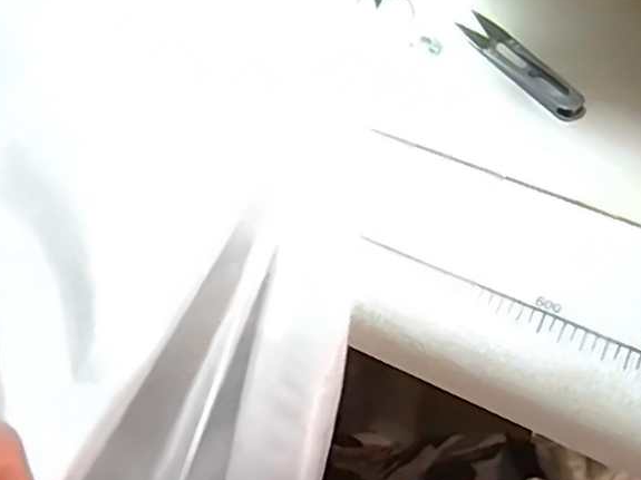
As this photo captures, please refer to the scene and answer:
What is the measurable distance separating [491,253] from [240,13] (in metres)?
0.188

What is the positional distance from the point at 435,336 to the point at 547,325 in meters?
0.052

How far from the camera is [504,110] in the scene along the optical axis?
395mm

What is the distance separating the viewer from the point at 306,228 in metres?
0.352

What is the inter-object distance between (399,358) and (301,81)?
15.3 centimetres

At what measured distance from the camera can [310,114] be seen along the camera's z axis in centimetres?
37.9

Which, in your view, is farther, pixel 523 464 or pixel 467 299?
pixel 523 464

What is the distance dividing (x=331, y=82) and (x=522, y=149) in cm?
10.8

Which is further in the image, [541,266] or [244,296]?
[541,266]

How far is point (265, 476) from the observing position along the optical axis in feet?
1.174

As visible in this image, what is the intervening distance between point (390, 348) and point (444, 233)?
63mm

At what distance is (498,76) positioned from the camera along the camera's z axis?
1.341 ft

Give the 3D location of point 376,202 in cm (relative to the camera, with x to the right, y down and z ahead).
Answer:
(2.8, -1.9, 36.5)

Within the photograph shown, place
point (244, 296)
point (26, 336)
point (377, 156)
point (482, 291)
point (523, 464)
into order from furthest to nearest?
1. point (523, 464)
2. point (377, 156)
3. point (482, 291)
4. point (244, 296)
5. point (26, 336)

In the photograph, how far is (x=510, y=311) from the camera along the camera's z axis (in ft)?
1.098

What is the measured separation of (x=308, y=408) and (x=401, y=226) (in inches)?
3.98

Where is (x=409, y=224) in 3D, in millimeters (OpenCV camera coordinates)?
(44, -8, 360)

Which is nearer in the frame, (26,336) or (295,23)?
(26,336)

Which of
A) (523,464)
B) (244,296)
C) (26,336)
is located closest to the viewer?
(26,336)

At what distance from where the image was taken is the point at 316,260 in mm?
352

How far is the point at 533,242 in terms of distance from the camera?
14.01 inches

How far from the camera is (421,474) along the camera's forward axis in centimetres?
55.9

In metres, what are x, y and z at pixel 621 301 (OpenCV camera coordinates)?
(0.141, 0.029, 0.335)
